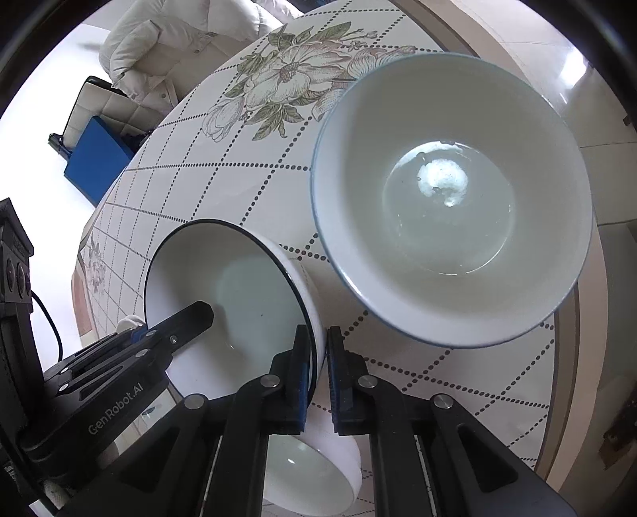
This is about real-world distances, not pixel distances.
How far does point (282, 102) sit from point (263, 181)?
68mm

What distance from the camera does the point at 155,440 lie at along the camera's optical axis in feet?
0.149

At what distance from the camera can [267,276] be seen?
14.8 centimetres

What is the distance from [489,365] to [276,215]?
176 millimetres

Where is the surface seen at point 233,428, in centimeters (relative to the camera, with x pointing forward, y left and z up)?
(5.5, 2.3, -4.4)

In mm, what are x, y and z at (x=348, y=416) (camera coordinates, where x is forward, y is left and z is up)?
(66, -10, -45)

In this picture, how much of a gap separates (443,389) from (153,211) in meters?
0.330

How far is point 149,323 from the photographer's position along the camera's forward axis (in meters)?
0.125

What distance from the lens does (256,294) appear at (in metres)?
0.154

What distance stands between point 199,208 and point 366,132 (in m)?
0.168

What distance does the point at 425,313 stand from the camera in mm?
83

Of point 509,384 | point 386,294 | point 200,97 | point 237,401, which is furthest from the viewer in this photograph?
point 200,97

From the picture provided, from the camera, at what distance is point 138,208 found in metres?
0.255

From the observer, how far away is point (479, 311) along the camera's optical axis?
0.258ft

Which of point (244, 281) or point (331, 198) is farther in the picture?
point (244, 281)

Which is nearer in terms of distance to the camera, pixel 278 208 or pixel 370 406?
pixel 370 406

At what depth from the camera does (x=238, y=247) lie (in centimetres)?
13.9

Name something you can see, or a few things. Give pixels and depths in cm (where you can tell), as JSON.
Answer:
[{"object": "small plain white bowl", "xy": [314, 465], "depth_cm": 17.3}, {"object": "blue box", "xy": [95, 158]}, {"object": "white jacket", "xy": [178, 51]}]
